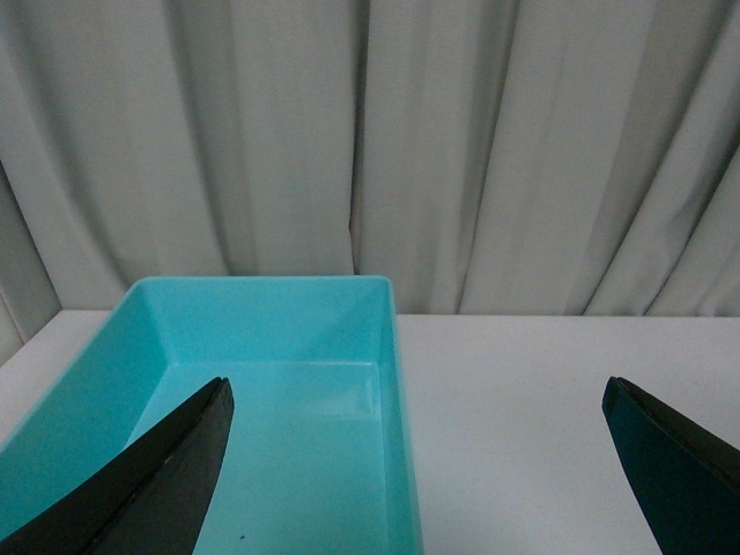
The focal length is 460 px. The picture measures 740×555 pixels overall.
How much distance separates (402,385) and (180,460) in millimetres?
240

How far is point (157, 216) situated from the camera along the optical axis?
0.480m

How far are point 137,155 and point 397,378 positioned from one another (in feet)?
1.092

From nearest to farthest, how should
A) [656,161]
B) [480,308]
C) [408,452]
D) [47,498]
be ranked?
1. [408,452]
2. [47,498]
3. [656,161]
4. [480,308]

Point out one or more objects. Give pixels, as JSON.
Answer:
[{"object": "teal bin", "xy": [387, 348]}]

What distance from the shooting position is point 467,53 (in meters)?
0.403

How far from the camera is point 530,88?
1.339 ft

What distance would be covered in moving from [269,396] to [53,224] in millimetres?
308

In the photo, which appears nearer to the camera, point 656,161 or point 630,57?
point 630,57

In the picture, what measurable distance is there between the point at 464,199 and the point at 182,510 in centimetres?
44.1

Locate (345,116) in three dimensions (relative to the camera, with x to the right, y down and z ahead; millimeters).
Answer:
(-23, -155, 424)

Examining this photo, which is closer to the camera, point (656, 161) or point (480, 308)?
point (656, 161)

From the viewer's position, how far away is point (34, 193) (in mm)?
479

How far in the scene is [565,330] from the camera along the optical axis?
548 mm

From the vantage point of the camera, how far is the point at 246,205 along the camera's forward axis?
488mm

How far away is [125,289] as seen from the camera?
1.829 ft

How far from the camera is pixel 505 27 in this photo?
1.331ft

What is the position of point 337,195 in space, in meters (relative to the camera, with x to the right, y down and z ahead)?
(-0.033, -0.089, 0.464)
